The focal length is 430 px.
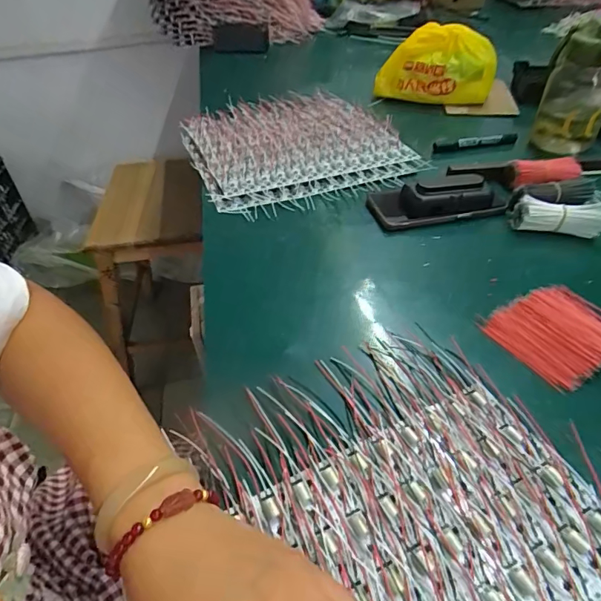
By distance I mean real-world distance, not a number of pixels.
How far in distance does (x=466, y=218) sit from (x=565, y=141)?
0.264 metres

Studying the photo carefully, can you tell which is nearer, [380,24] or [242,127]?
[242,127]

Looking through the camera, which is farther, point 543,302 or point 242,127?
point 242,127

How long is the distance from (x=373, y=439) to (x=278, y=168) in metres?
0.411

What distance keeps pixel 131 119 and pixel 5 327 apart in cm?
126.4

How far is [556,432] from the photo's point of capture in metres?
0.326

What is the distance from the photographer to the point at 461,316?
41.7cm

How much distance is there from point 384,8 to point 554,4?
1.514 ft

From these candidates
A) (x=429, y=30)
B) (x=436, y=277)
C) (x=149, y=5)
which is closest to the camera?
(x=436, y=277)

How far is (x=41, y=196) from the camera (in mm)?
1509

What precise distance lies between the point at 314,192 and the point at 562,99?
0.395 m

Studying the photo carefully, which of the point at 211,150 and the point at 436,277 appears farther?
the point at 211,150

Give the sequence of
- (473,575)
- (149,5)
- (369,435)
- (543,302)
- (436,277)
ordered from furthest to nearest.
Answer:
(149,5)
(436,277)
(543,302)
(369,435)
(473,575)

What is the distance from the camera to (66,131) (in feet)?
4.672

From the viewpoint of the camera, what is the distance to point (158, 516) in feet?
0.722

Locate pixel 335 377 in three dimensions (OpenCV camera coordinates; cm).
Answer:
(2.9, 6.4, 36.4)

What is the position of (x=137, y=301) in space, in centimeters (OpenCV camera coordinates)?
(-56.1, 0.4, 149.8)

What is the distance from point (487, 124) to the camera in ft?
2.445

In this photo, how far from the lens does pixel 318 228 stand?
1.701 feet

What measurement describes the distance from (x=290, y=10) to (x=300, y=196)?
762 millimetres

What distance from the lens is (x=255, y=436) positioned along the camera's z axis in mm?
320

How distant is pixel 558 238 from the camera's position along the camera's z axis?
499 mm

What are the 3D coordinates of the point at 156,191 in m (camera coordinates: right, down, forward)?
(-0.430, -0.328, 1.303)
